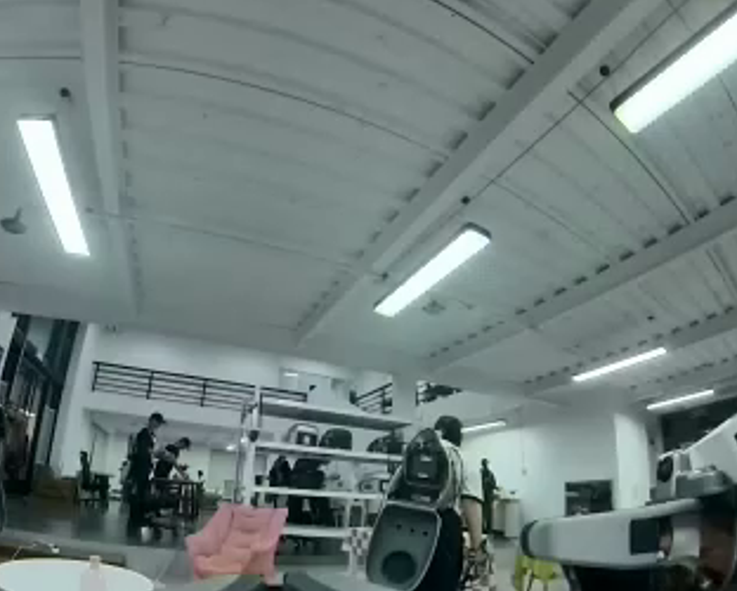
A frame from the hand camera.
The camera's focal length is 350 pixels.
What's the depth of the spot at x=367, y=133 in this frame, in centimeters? 211.7 cm
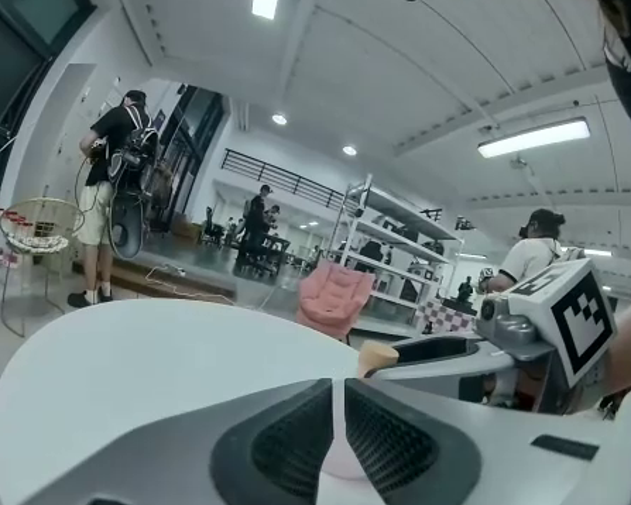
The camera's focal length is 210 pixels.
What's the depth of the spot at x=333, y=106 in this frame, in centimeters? 270.9 cm
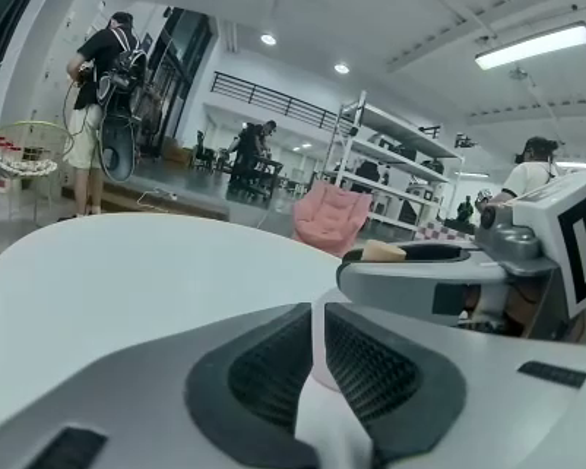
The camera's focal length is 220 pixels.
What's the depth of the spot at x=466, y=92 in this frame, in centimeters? 235.3 cm
